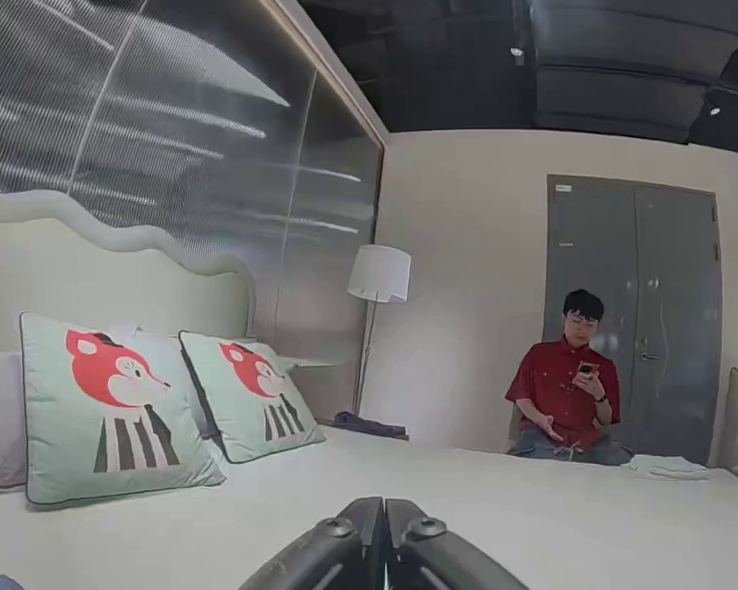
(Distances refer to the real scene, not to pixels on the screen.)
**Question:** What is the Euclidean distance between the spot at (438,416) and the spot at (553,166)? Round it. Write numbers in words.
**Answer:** Two hundred seventeen centimetres.

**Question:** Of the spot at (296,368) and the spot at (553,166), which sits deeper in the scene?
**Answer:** The spot at (553,166).

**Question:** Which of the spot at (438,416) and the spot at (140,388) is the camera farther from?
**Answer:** The spot at (438,416).

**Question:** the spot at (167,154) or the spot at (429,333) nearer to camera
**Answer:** The spot at (167,154).

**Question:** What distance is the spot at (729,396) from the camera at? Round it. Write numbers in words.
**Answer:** Two hundred one centimetres.

